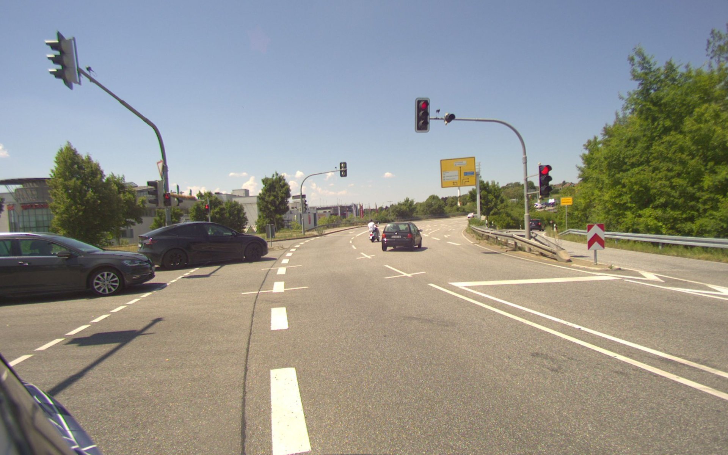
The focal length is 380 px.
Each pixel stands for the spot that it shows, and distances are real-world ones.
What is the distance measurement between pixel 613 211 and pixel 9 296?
25562 mm

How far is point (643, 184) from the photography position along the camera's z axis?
1917 centimetres

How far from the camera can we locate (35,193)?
79475mm

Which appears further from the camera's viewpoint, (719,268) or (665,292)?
(719,268)

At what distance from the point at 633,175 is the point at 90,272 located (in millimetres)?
23772

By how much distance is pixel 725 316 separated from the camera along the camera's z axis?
5.76 metres

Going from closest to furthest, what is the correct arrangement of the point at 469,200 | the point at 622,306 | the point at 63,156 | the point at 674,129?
the point at 622,306 < the point at 674,129 < the point at 63,156 < the point at 469,200

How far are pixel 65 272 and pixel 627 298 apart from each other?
11528mm

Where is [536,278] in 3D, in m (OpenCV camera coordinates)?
(4.67, 1.35, 9.92)

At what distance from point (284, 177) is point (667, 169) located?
4150 centimetres

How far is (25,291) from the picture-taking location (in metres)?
7.85

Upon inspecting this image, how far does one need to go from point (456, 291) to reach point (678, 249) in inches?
566

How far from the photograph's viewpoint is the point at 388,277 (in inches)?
429

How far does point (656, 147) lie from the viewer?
18.3 m

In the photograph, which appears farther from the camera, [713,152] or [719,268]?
[713,152]

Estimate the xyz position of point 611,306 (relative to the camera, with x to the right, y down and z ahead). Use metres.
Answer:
(4.38, 1.35, 6.56)

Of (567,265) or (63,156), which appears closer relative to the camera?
(567,265)

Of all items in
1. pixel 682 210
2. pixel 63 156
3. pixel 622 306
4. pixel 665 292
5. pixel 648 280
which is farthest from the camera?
pixel 63 156

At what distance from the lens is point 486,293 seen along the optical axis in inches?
309

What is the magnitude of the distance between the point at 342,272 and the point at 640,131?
19.6 meters

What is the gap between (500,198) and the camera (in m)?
56.8

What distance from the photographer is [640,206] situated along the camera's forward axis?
785 inches

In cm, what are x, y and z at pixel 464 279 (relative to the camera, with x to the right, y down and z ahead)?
(278, 136, 993)
